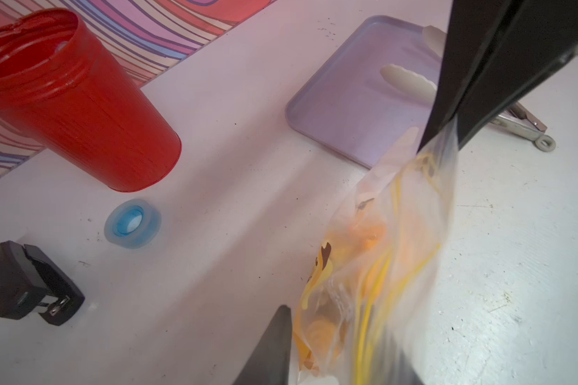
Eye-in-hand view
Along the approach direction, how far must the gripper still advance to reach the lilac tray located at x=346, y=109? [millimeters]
311 mm
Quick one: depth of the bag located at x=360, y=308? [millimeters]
81 mm
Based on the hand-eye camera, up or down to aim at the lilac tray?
up
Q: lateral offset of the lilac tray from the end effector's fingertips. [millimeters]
right: 33 mm
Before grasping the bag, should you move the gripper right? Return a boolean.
true
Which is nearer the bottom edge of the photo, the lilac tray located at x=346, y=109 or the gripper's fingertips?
the gripper's fingertips
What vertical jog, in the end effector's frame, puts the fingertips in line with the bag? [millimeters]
up: 16 mm
